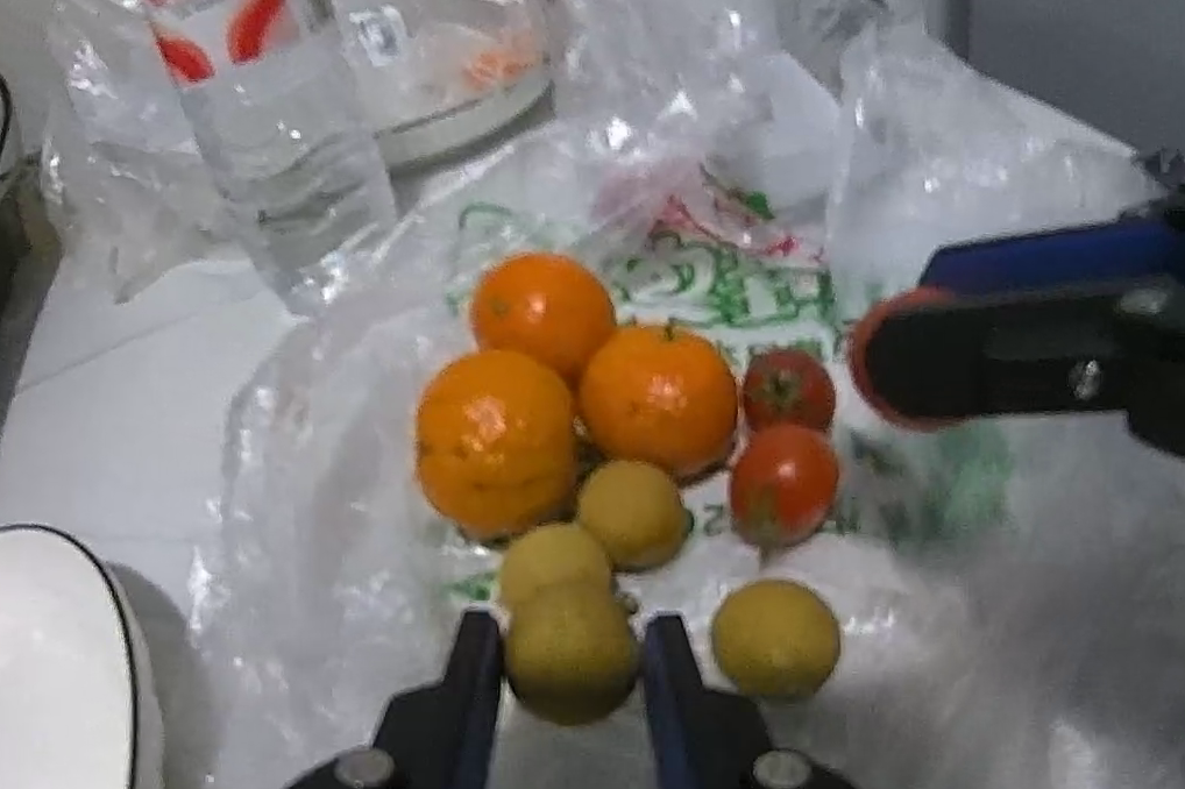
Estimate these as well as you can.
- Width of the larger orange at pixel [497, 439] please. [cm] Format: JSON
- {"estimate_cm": 3.7}
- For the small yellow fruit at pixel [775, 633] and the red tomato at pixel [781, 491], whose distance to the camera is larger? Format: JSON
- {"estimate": "red tomato"}
